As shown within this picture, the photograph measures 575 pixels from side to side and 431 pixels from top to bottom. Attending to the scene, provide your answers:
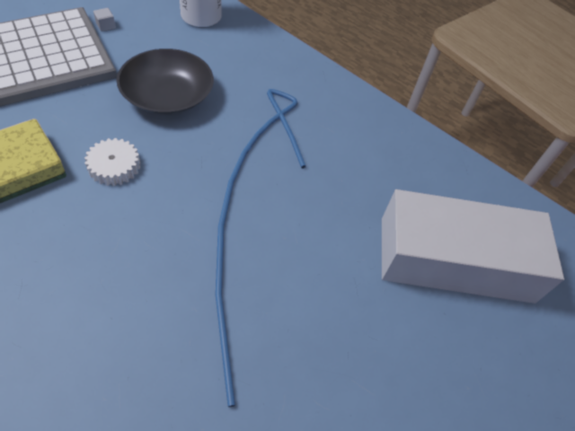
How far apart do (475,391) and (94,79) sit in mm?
503

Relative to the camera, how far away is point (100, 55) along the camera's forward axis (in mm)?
574

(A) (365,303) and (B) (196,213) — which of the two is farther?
(B) (196,213)

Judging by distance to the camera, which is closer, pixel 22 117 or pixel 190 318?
pixel 190 318

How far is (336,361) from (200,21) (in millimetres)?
457

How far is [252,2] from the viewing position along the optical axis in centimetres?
201.2

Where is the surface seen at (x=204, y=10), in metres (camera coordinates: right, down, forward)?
(-0.104, -0.258, 0.621)

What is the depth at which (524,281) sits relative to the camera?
431 millimetres

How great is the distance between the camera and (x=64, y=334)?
1.312 ft

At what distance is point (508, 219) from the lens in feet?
1.480

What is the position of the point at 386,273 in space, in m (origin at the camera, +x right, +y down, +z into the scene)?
(0.090, 0.052, 0.447)

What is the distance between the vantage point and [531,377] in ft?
1.376

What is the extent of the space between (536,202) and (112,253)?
437 millimetres

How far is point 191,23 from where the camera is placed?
63.8 cm

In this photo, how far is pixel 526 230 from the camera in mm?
446

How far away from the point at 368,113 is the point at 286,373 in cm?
32.5

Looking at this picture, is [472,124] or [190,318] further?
[472,124]
